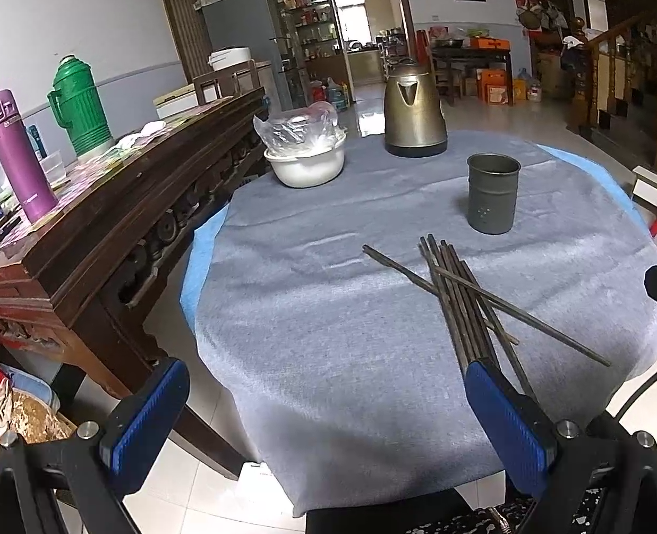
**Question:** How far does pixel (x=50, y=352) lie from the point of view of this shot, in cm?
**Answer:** 39.9

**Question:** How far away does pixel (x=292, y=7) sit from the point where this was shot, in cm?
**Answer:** 344.8

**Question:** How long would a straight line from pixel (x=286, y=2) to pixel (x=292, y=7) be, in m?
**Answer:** 0.114

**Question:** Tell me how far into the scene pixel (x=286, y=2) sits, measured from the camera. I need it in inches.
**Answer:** 133.6

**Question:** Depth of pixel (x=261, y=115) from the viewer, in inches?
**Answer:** 38.9

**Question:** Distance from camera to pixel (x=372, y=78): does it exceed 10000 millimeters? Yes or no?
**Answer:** No

